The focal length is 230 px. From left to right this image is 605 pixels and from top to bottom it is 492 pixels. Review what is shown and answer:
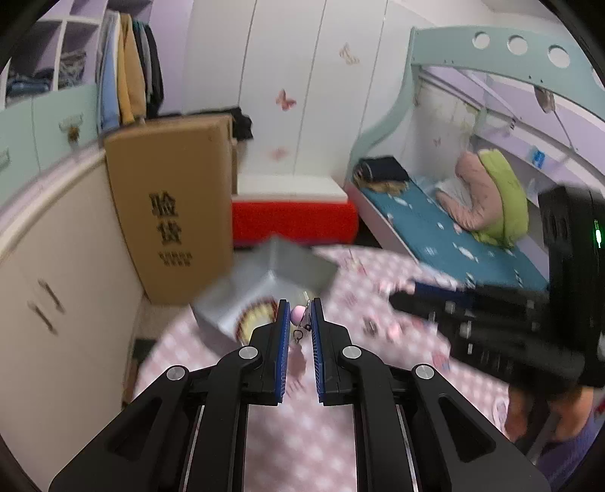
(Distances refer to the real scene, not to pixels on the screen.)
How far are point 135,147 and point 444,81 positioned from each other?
195.1 cm

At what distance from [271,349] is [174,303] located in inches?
45.79

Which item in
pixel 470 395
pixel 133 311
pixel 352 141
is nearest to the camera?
pixel 470 395

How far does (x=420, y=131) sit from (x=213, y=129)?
1.549 m

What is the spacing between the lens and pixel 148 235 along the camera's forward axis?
2.577ft

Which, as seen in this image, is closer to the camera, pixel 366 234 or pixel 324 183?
pixel 324 183

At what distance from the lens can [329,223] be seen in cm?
137.9

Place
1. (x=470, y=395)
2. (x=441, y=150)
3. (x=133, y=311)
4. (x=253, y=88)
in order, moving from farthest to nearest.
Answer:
(x=441, y=150) → (x=253, y=88) → (x=133, y=311) → (x=470, y=395)

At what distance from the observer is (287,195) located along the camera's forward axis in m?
1.264

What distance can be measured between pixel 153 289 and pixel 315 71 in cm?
149.3

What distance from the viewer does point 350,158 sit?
58.86 inches

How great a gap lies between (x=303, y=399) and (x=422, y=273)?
0.991 feet

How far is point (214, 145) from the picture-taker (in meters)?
0.637

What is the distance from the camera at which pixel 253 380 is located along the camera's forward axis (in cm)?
7.1

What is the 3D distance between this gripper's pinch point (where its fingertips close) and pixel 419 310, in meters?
0.080

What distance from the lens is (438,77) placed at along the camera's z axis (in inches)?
43.59

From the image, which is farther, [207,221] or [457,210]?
[457,210]

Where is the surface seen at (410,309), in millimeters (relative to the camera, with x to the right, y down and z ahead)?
(75, 38, 143)

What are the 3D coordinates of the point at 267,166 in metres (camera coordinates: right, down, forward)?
(-0.202, -0.560, 1.445)

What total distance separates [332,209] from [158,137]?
985mm

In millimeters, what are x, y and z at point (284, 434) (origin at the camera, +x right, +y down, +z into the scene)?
(-13, 169, 169)

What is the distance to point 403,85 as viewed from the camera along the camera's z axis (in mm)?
1176

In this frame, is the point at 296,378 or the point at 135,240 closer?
the point at 296,378

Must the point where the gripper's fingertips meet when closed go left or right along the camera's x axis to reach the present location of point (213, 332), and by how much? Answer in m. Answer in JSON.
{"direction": "left", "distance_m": 0.076}

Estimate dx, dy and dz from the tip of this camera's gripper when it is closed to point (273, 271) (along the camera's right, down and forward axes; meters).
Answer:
(-0.036, -0.009, 0.198)

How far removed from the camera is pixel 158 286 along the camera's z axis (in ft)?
3.142

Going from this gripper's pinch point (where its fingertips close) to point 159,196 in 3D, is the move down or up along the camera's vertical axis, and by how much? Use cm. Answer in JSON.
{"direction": "up", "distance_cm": 23.1}
